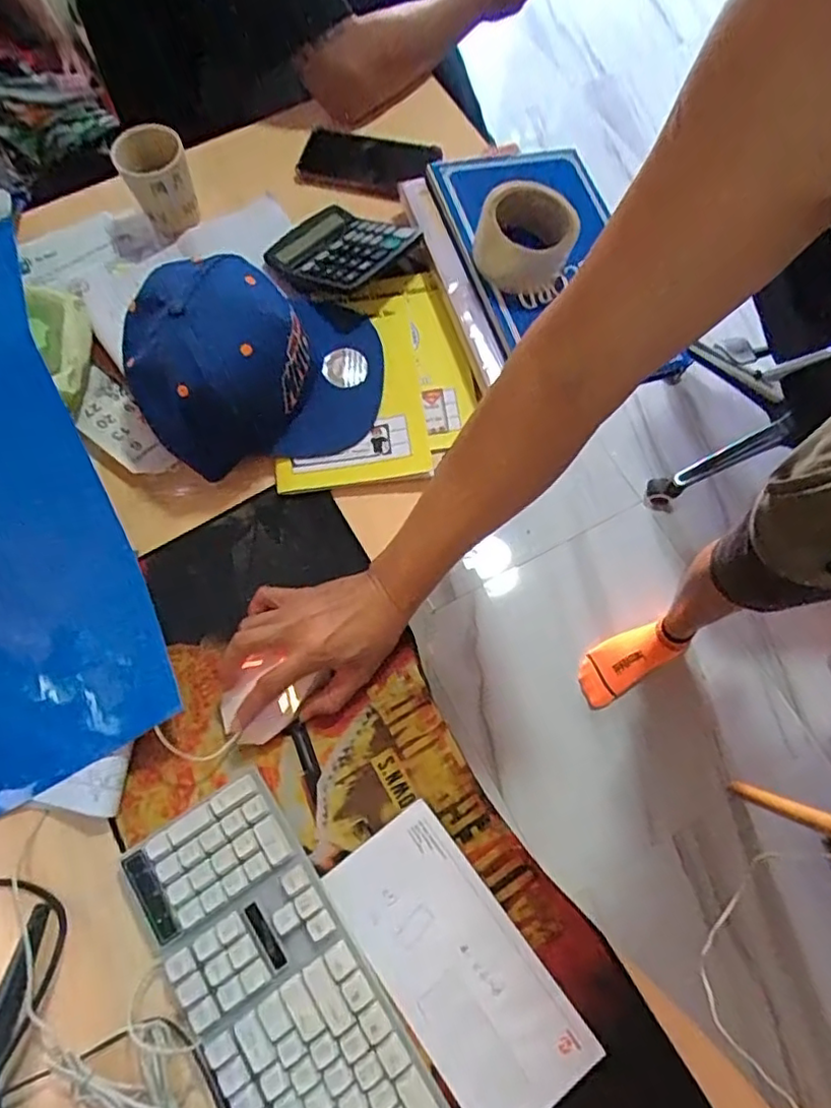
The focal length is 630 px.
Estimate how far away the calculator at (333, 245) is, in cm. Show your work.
Endpoints: (302, 292), (417, 227)
Actual size ≈ 14.1 cm
Size in pixels = √((417 - 302)² + (292 - 227)²) = 132 px
Depth = focal length · actual size / size in pixels = 630 · 14.1 / 132 = 67.3 cm
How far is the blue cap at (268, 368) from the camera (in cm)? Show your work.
Endpoints: (122, 365), (384, 365)
Actual size ≈ 24.7 cm
Size in pixels = 384 - 122 = 262 px
Depth = focal length · actual size / size in pixels = 630 · 24.7 / 262 = 59.4 cm
